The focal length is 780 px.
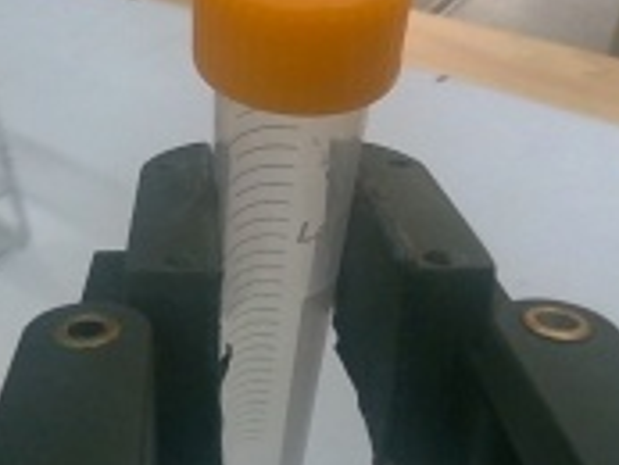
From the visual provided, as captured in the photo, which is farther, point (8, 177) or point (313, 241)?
point (8, 177)

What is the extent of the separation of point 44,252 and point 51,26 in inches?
7.65

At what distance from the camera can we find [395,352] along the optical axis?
0.08 m

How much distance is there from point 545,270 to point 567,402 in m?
0.25

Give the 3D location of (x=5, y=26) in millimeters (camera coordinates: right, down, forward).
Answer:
(-180, -122, 441)

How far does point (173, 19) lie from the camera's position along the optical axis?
448 millimetres

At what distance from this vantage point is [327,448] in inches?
9.65

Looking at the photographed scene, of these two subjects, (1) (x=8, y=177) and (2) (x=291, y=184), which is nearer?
(2) (x=291, y=184)

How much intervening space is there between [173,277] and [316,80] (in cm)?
2.2

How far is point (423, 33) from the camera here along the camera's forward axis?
0.48 metres

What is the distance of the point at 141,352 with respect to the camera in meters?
0.07

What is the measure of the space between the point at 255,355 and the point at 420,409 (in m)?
0.02

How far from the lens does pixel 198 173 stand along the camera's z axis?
87mm

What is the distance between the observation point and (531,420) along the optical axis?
0.07m

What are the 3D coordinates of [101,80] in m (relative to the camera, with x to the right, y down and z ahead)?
(-0.109, -0.080, 0.399)

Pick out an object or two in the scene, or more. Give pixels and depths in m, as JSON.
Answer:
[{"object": "held tube", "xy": [284, 234], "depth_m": 0.079}]

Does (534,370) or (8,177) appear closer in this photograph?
(534,370)

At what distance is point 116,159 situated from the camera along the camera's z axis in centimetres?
34.9
